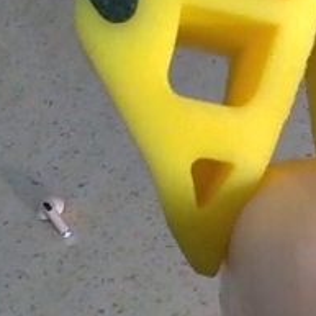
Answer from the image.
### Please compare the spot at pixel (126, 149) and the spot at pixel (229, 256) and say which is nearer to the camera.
the spot at pixel (229, 256)

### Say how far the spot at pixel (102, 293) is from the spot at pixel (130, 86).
29.3 cm

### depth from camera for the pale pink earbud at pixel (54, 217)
39.2 cm

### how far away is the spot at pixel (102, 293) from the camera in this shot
35.0 cm

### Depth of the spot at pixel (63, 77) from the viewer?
52.1 cm

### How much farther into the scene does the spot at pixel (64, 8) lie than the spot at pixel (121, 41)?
54.3 cm

